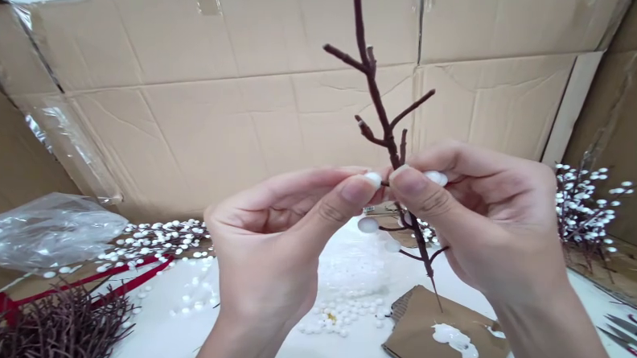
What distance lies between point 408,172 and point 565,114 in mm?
705

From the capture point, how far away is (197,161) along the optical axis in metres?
0.654

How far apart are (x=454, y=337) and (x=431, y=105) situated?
0.557m

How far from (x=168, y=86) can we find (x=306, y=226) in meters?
0.620

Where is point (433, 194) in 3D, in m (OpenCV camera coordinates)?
(0.049, 0.009, 0.106)

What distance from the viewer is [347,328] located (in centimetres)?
31.3

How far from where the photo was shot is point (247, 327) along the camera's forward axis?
0.346ft

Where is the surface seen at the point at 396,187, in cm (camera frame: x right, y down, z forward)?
(3.3, 0.5, 10.7)

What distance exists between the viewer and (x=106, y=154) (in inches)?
25.40

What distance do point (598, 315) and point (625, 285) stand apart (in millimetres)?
106

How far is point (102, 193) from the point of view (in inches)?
26.28

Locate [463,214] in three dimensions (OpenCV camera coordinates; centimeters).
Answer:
(5.8, 1.9, 9.8)

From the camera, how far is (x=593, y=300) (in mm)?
315

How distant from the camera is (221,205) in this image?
0.127 metres

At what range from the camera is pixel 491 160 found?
0.108 metres

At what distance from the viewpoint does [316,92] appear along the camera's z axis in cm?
57.6
